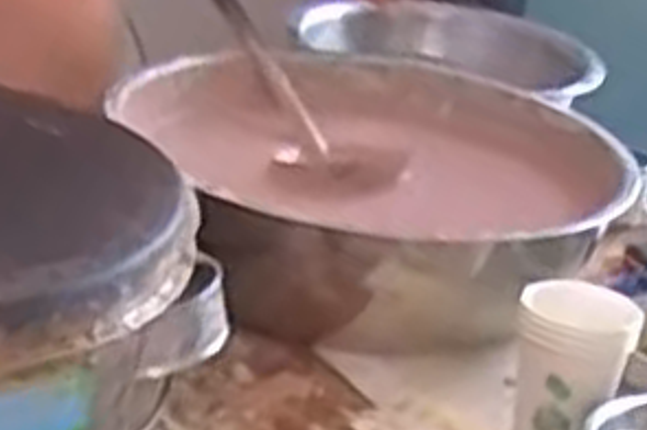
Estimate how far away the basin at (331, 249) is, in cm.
113.2
